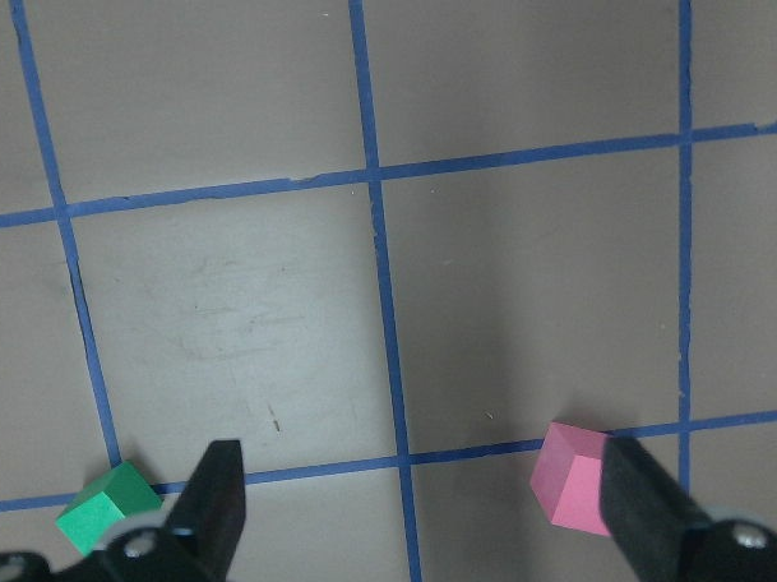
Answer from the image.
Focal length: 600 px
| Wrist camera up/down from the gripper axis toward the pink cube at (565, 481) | down |
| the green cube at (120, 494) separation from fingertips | 38.7 centimetres |
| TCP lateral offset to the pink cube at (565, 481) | right: 12.2 centimetres |
